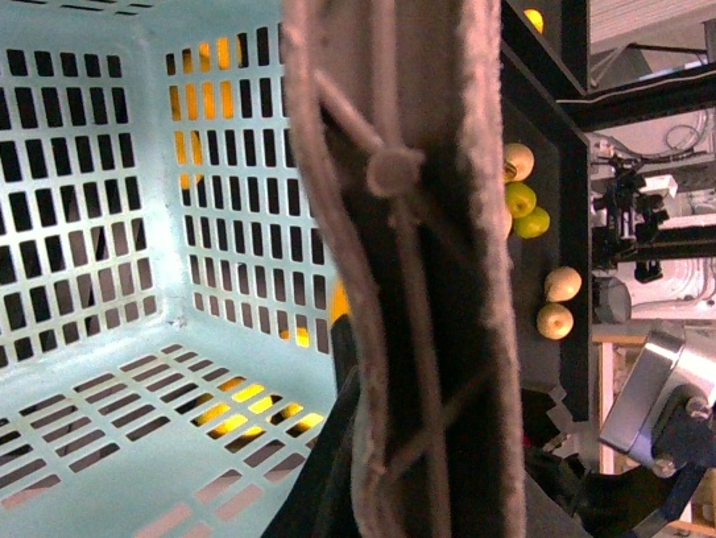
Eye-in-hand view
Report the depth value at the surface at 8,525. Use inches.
9 in.
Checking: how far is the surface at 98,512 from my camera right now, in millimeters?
225 mm.
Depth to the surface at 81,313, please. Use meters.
0.31 m.
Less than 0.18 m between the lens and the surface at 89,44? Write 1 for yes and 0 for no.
0
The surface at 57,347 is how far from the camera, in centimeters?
30 cm.
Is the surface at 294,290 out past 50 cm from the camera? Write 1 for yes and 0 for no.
0
